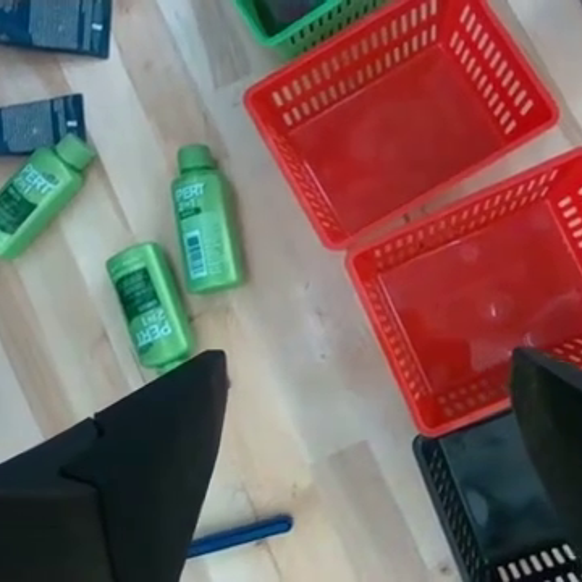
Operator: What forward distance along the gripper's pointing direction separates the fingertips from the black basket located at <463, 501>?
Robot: Approx. 6.6 in
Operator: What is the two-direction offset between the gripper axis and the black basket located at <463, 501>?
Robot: Right by 2.9 in, down by 7.3 in
